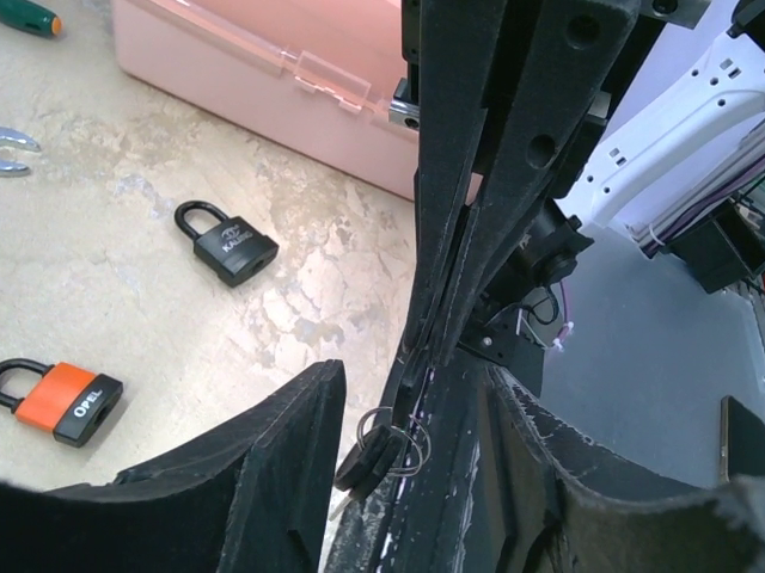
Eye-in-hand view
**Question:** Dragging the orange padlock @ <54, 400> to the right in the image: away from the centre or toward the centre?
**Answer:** Toward the centre.

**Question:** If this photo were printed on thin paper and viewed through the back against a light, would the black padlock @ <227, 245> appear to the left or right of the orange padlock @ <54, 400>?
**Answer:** Left.

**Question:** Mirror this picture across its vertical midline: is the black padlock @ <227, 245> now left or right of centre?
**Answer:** Right.

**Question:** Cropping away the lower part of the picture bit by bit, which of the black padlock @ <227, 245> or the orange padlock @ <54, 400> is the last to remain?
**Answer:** The black padlock.

